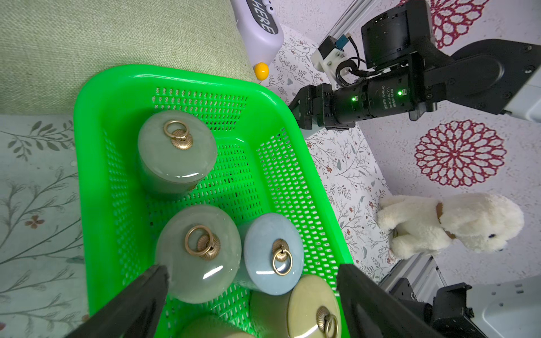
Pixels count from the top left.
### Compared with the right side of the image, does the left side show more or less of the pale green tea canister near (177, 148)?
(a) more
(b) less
a

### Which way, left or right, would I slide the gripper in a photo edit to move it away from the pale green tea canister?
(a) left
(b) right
b

